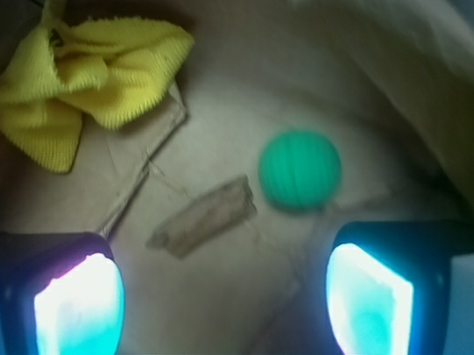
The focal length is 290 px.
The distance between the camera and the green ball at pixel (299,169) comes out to 6.1 in.
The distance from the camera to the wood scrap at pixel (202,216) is 6.4 in.
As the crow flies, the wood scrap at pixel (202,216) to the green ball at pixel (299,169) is 2.3 in.
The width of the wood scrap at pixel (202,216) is 0.9 in.
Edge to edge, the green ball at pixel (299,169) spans 1.7 in.
